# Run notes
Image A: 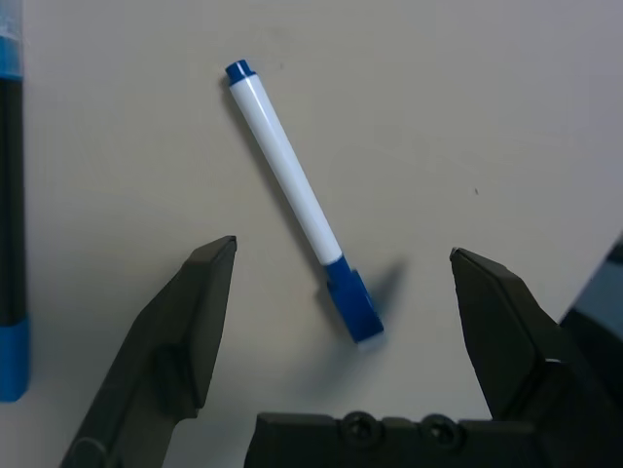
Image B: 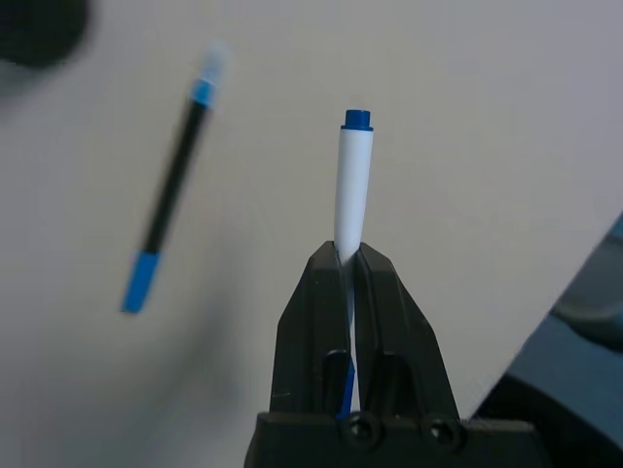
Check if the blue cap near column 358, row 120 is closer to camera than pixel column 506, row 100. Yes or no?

yes

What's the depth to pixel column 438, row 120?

roughly 8.8 in

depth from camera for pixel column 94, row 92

roughly 8.6 in

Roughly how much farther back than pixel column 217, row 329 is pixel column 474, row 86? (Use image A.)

roughly 1.6 in

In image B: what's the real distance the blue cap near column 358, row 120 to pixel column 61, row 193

roughly 7.7 in

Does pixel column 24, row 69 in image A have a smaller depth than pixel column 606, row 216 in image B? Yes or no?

yes

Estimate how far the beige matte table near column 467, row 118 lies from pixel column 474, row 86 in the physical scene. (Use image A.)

roughly 0.5 in

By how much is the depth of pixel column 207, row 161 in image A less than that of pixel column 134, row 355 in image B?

3.1 in

